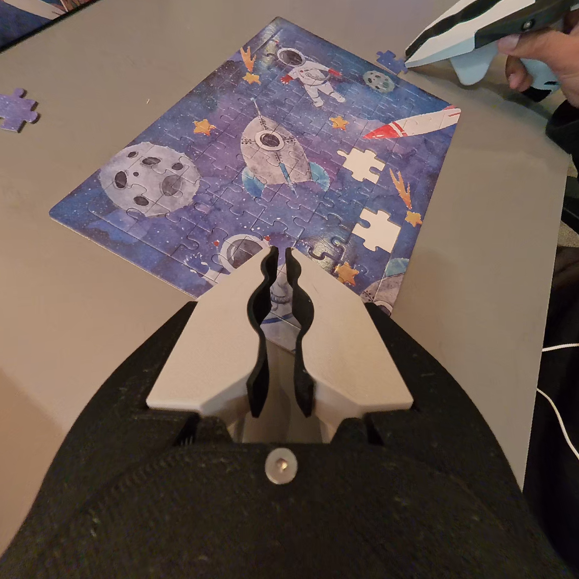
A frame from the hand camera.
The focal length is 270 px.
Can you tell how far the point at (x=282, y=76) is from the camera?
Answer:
0.244 m
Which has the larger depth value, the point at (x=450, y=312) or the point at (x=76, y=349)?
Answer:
the point at (x=450, y=312)
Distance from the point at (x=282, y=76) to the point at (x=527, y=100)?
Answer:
0.284 m
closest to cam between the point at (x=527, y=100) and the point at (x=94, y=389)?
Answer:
the point at (x=94, y=389)
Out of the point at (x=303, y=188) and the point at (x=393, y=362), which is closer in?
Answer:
the point at (x=393, y=362)
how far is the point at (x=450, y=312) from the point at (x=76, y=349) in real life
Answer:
0.226 m
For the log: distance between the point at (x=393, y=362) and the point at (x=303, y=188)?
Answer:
0.161 m
